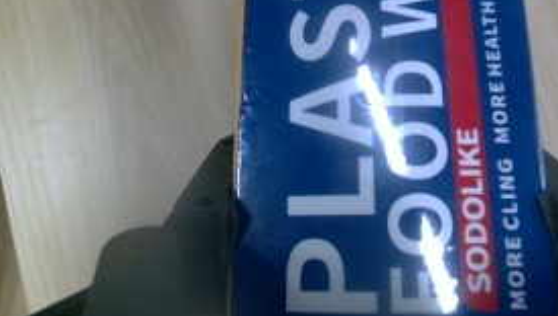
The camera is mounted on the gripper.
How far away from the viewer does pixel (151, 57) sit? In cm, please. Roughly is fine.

23 centimetres.

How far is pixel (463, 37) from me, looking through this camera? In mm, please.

64 millimetres.

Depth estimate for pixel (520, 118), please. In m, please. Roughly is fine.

0.06 metres.

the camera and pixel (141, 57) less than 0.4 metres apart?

Yes.

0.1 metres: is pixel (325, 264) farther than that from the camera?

No.

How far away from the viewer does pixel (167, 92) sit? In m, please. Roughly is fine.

0.23 metres.

